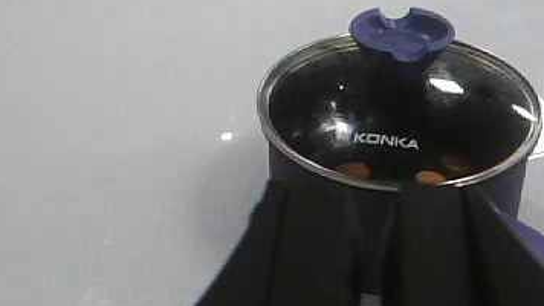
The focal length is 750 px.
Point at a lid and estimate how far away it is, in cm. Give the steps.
Position in the image: (422, 84)
Opposite edges: (258, 104), (535, 94)
Size in pixels = sqrt((535 - 258)^2 + (104 - 94)^2) = 277 px
Physical size: about 16.8 cm
Distance from the camera = focal length * physical size / size in pixels = 750 * 16.8 / 277 = 45.5 cm
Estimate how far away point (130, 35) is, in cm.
69.9
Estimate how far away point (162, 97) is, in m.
0.612
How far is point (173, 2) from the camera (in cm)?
76.5
